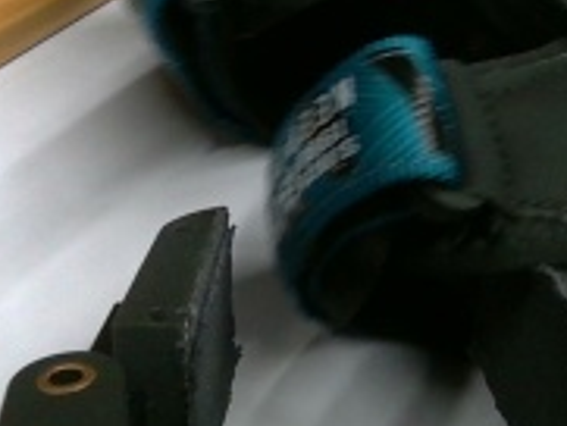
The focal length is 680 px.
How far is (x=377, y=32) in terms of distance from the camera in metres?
0.120

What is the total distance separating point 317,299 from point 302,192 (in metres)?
0.018

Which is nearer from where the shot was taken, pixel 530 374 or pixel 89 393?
pixel 89 393

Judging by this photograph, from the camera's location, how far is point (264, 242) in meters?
0.143

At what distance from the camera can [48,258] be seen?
136mm

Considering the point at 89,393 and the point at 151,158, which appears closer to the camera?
the point at 89,393

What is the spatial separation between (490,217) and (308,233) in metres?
0.025

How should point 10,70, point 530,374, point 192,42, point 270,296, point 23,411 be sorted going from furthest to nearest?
1. point 10,70
2. point 270,296
3. point 192,42
4. point 530,374
5. point 23,411

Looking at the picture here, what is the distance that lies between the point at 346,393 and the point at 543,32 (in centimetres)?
7.1

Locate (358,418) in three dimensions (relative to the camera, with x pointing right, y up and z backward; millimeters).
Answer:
(14, -37, -123)

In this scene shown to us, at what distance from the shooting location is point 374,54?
97 millimetres

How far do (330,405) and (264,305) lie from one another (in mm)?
23

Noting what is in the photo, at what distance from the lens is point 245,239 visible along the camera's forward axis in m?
0.143

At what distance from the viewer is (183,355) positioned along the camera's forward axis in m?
0.070

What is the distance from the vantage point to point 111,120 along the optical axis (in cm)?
15.9

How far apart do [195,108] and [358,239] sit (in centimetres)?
8.1

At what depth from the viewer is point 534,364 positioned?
0.081m

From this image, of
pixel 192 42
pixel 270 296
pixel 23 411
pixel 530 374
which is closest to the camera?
pixel 23 411

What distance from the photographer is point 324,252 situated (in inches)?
3.82

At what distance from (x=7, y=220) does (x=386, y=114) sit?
86mm

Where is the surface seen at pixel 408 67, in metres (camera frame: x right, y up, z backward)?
(0.018, 0.020, -0.095)

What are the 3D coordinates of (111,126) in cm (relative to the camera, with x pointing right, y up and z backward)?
(-4.0, 2.0, -15.8)

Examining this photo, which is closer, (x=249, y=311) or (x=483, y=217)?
(x=483, y=217)
